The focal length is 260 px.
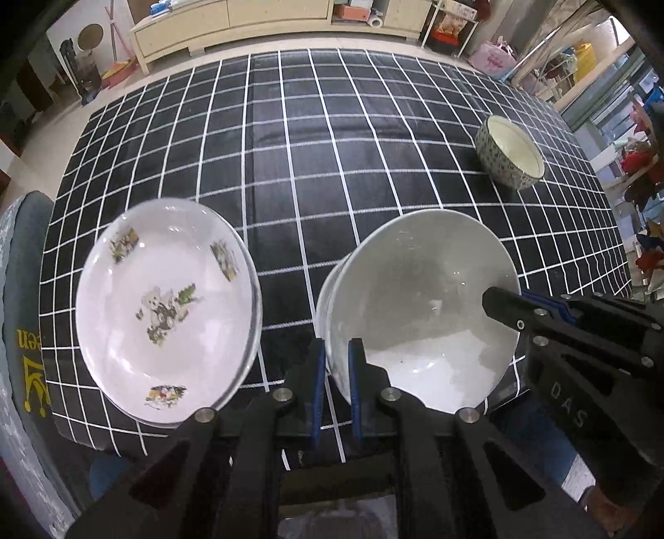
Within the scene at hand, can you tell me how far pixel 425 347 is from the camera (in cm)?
16.7

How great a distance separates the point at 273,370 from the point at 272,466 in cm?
16.5

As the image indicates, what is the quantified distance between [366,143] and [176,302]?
27.0cm

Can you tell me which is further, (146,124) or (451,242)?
(146,124)

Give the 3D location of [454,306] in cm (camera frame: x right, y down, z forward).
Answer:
(8.4, 2.1, 16.6)

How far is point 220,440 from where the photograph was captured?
0.060m

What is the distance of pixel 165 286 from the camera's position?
0.648 ft

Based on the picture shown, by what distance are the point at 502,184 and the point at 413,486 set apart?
1.250 ft

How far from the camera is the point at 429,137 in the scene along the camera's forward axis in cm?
29.3

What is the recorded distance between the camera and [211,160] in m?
0.248

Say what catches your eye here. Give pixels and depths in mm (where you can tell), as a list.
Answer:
- small patterned bowl (510, 151): 281 mm
- grey cushioned chair (25, 311)
- large plain white bowl (419, 299): 167 mm
- white grid (332, 145): 269 mm

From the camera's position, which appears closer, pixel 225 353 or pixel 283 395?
pixel 283 395

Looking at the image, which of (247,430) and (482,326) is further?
(482,326)

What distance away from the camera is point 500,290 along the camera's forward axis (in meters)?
0.136

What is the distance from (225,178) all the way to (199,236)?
0.279ft

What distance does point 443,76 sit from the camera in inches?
13.62

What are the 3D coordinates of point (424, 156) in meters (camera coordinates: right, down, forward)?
(0.112, -0.152, 0.282)

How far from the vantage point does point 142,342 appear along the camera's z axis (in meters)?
0.181
